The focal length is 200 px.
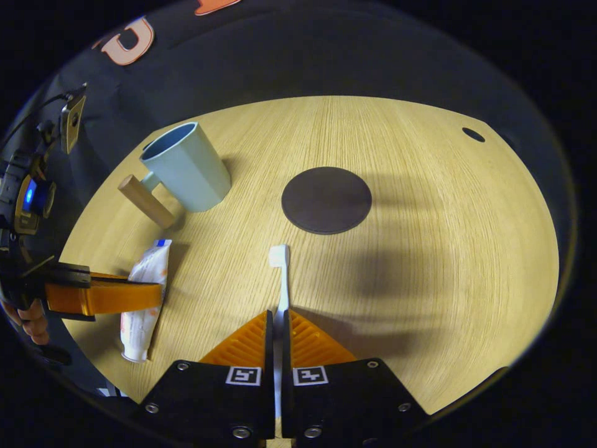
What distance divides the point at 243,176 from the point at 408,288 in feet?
0.86

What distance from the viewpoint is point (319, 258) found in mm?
188

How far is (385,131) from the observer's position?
0.29 metres

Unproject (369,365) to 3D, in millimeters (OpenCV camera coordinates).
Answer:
(38, 76, 69)

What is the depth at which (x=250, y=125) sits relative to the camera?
1.241 ft

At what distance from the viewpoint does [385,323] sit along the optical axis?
0.14 m

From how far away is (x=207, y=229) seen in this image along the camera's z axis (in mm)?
232

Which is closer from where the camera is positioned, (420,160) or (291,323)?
(291,323)

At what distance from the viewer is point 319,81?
0.40m

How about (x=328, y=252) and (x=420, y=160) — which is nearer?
(x=328, y=252)

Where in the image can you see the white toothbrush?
[280,256]

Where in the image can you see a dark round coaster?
(326, 200)

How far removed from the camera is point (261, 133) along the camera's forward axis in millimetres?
344

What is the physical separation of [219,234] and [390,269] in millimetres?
193

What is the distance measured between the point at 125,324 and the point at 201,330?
0.302 feet

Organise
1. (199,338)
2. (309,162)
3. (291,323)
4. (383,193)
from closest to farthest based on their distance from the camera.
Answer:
1. (291,323)
2. (199,338)
3. (383,193)
4. (309,162)

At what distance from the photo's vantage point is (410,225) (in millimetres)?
192

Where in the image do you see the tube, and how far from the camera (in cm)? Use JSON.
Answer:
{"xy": [140, 330], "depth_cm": 13.5}

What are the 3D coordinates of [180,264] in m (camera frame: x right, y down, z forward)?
(-0.143, 0.057, 0.208)

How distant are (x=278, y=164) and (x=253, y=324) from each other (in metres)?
0.24
